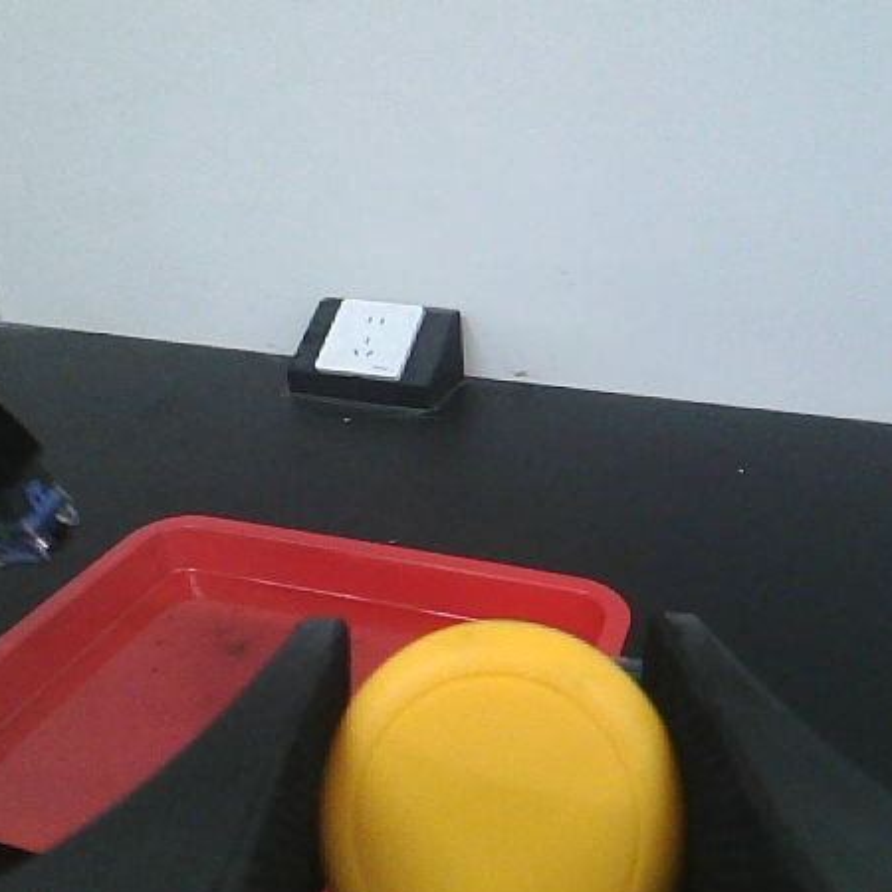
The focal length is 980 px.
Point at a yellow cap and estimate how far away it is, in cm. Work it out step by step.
Location: (504, 807)
Edges: (326, 785), (678, 785)
Apparent span = 678 - 326 = 352 px
Physical span ≈ 3.7 cm
Distance from the camera = focal length * physical span / apparent span = 980 * 3.7 / 352 = 10.3 cm
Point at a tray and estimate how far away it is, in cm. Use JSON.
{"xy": [115, 672], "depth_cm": 56.4}
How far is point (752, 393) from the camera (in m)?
0.888
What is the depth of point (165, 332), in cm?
107.5
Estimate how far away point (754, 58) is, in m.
0.766
